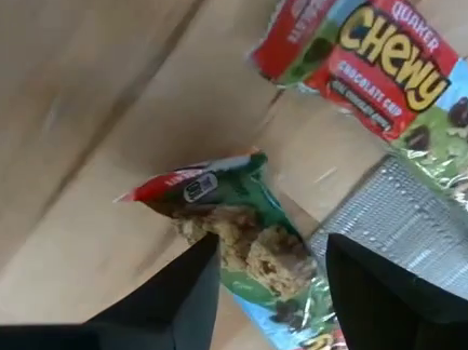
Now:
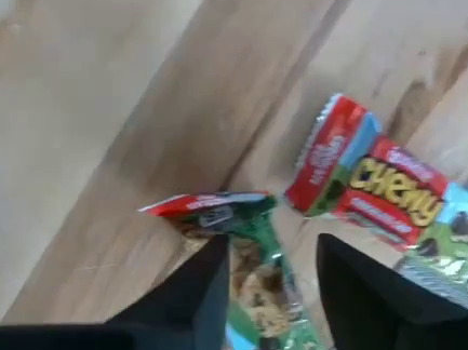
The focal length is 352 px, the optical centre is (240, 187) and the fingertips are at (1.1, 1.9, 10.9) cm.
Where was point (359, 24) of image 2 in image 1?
out of view
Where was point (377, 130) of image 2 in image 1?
out of view
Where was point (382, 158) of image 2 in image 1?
[384, 10]
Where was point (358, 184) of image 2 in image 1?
[349, 43]
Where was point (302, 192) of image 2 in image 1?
[275, 53]
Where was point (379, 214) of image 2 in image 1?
[368, 88]
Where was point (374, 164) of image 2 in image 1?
[373, 18]
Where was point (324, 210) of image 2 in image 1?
[301, 76]
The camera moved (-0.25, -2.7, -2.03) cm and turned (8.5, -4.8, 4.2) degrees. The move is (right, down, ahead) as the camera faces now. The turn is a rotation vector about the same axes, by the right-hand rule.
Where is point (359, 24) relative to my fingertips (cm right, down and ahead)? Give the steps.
Same point in image 1: out of view, so can't triangulate
Depth: about 12.3 cm
Right of the camera = (x - centre x) * depth / focal length = (359 - 240) * 12.3 / 352 = 4.2 cm
Down from the camera = (y - centre y) * depth / focal length = (24 - 187) * 12.3 / 352 = -5.7 cm
Offset = (right, down, depth) - fingertips = (4.2, -5.7, 12.3) - (1.1, 1.9, 10.9) = (3.1, -7.6, 1.4) cm
Between the fingers? no
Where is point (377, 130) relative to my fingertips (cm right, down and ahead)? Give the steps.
Same point in image 1: out of view, so can't triangulate
Depth: about 12.2 cm
Right of the camera = (x - centre x) * depth / focal length = (377 - 240) * 12.2 / 352 = 4.7 cm
Down from the camera = (y - centre y) * depth / focal length = (130 - 187) * 12.2 / 352 = -2.0 cm
Offset = (right, down, depth) - fingertips = (4.7, -2.0, 12.2) - (1.1, 1.9, 10.9) = (3.6, -3.9, 1.3) cm
Between the fingers? no
